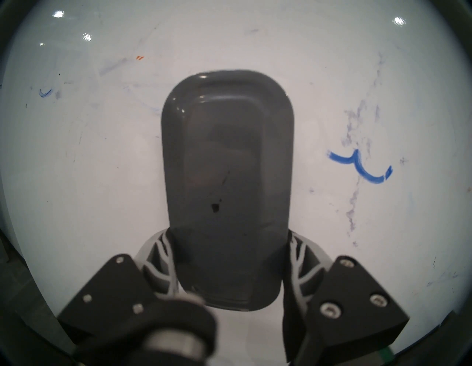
Operator: How wide is the dark grey eraser where the fingers would close on it?
Robot: 60 millimetres.
Operator: So how far away from us is the dark grey eraser in this picture?
Robot: 77 millimetres.
Operator: What distance is the short blue wavy stroke from the camera at?
Robot: 89 millimetres.
